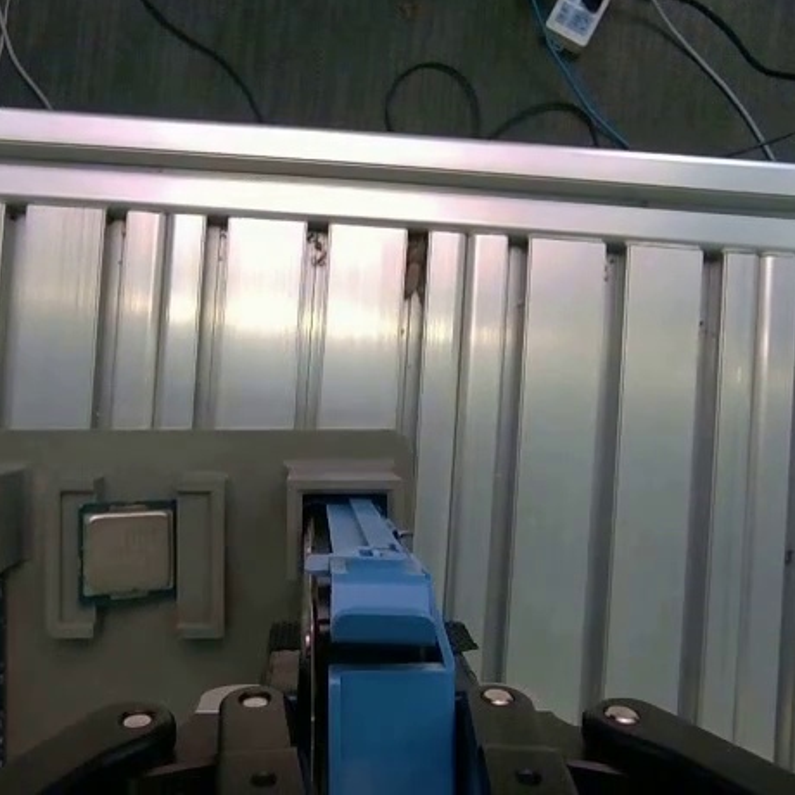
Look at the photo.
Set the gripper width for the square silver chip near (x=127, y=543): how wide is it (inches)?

1.3 in

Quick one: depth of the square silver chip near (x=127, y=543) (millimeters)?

250 mm

